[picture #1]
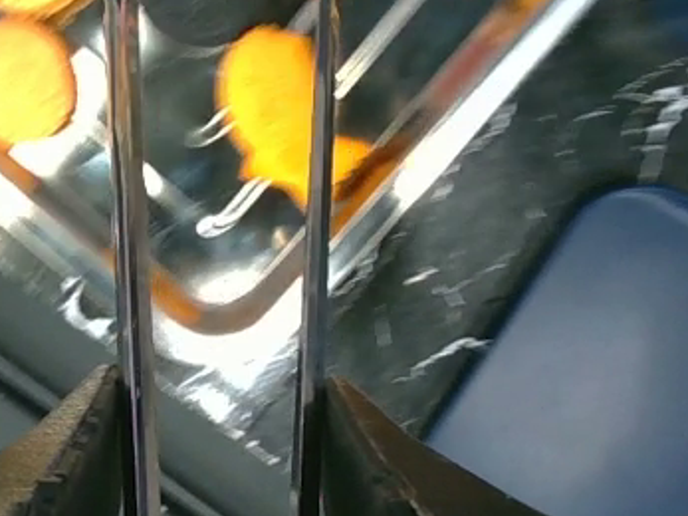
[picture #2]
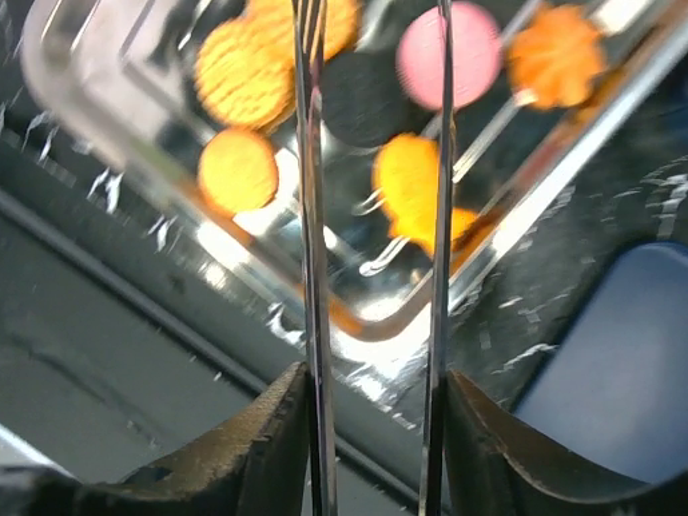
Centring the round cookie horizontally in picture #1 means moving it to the right.
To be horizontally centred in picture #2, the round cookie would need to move right.
